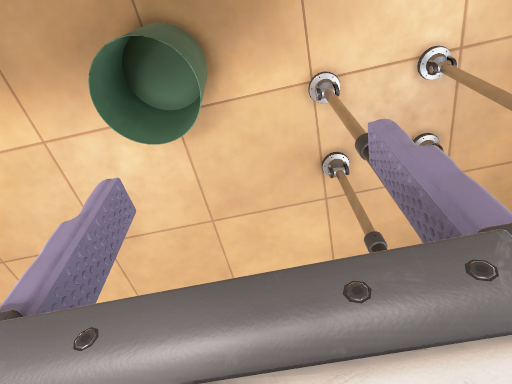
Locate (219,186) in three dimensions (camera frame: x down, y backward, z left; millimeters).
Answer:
(-20, -1240, 134)

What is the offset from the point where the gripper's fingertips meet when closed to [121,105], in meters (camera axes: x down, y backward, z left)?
(-0.229, -0.781, 0.367)

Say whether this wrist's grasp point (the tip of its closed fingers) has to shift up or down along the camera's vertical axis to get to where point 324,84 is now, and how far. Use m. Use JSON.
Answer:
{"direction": "up", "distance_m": 0.312}

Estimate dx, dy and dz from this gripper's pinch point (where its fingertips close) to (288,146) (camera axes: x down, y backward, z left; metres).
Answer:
(-0.147, -1.011, -0.117)

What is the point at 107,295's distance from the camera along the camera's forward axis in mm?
1534

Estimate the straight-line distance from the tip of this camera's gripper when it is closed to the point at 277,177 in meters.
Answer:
1.081

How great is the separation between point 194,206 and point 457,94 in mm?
978

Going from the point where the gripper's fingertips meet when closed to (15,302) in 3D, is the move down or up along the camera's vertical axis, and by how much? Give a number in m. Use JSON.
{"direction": "down", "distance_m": 0.041}

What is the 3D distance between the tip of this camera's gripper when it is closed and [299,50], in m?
0.945

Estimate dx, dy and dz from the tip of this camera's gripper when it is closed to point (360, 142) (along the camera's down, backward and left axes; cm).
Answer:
(-9.1, -53.7, -21.9)

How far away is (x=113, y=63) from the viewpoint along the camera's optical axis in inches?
35.99

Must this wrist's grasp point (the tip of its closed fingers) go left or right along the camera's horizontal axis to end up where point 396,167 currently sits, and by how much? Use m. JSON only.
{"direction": "right", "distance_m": 0.053}

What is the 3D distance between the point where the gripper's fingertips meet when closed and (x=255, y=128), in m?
0.990

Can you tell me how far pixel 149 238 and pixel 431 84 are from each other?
115.5 cm

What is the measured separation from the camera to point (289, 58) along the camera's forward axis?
3.298 feet

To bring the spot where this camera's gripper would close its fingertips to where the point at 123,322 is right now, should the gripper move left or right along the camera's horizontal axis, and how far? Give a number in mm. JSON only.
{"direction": "left", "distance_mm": 20}

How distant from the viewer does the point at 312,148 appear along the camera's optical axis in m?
1.171

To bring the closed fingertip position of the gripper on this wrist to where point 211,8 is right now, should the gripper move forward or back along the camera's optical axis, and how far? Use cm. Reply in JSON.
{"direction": "forward", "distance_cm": 77.3}

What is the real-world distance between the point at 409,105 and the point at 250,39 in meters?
0.555

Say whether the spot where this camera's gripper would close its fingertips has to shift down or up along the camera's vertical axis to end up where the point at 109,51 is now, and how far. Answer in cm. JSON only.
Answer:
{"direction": "up", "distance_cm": 33.8}
